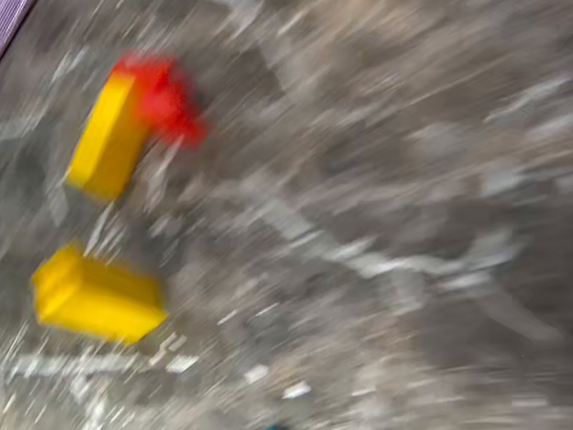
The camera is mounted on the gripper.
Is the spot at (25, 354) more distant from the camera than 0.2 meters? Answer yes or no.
Yes
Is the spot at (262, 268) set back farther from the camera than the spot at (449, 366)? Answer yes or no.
Yes
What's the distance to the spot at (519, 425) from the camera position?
About 0.207 meters
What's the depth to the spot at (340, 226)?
About 0.283 meters
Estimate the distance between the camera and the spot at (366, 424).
About 0.234 meters
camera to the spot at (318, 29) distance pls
About 0.345 meters
